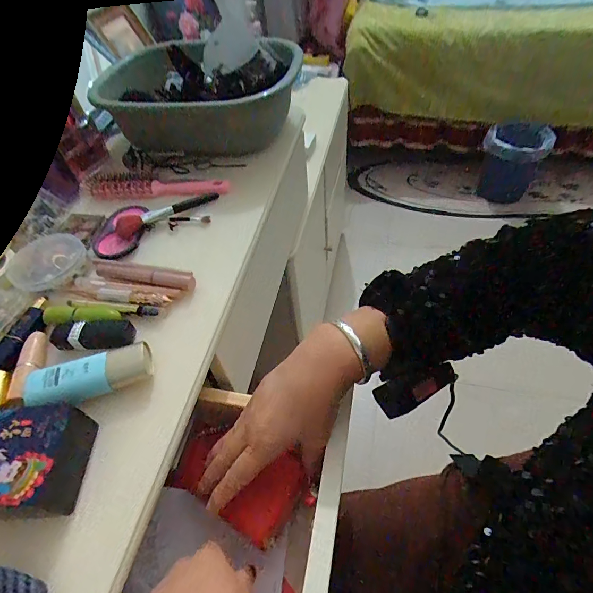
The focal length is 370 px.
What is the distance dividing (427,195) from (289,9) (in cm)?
87.2

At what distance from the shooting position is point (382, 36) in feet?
3.724

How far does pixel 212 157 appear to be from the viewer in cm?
52.4

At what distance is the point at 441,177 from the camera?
5.745 feet

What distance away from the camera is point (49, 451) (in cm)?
25.8

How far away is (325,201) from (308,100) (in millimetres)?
286

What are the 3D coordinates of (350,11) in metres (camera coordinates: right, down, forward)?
(0.162, -0.853, 1.100)

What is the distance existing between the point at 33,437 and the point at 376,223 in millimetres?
1237

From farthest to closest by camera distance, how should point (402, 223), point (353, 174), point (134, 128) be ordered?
point (353, 174), point (402, 223), point (134, 128)

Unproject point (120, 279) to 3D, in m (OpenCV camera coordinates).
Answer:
(-0.192, -0.018, 0.401)

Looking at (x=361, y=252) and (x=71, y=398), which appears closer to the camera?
(x=71, y=398)

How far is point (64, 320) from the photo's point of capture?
1.199 ft

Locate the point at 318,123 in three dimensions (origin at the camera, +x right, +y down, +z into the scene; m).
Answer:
(0.064, -0.513, 1.086)

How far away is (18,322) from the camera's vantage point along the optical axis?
0.361 meters

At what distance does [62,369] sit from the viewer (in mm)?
314

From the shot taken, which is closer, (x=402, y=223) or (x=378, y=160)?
(x=402, y=223)

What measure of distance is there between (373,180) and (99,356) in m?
1.550

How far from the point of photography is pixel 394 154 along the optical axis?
163.8cm

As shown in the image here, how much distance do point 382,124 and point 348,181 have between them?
272 millimetres

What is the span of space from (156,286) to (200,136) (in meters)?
0.230

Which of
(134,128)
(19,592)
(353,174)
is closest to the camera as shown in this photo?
(19,592)

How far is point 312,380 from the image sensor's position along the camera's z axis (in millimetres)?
300

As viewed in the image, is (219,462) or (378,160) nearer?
(219,462)
